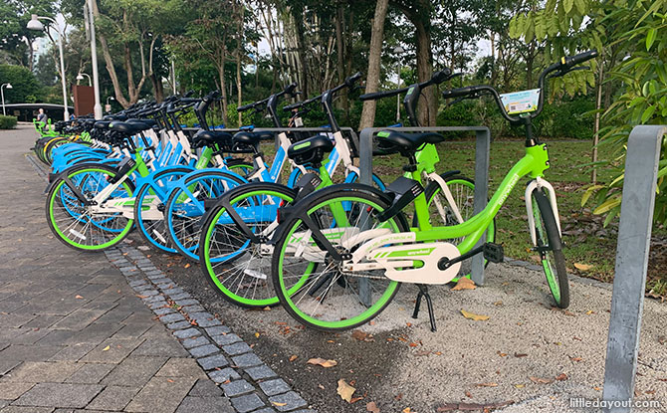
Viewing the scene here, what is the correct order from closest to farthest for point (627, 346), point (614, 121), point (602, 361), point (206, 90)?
point (627, 346) < point (602, 361) < point (614, 121) < point (206, 90)

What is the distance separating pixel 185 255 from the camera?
171 inches

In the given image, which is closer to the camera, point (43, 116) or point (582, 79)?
point (582, 79)

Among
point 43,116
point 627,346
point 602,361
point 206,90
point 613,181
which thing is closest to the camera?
point 627,346

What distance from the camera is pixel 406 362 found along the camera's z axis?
8.89 ft

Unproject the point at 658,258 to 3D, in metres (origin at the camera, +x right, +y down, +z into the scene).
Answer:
(2.63, 0.42, 4.24)

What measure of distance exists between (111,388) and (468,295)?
232 cm

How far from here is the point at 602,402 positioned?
7.13ft

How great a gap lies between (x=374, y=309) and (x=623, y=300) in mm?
1404

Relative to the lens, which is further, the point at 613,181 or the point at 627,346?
the point at 613,181

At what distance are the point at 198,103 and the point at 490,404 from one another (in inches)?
160

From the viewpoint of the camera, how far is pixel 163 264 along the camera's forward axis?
4629 millimetres

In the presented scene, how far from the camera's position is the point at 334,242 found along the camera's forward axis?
9.87ft

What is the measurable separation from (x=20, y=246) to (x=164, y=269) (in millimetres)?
1822

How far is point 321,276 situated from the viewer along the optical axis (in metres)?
3.25

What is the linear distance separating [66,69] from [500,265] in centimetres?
5916

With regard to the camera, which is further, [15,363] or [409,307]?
[409,307]

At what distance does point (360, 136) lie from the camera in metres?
3.19

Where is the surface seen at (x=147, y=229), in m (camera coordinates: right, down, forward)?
(-1.73, 0.21, 4.89)

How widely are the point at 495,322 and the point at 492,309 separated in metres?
0.21

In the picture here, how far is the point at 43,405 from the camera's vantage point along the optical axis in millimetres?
2332

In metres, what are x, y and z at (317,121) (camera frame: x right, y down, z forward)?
(-0.60, -3.09, 19.09)

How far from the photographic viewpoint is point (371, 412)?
2.28 metres
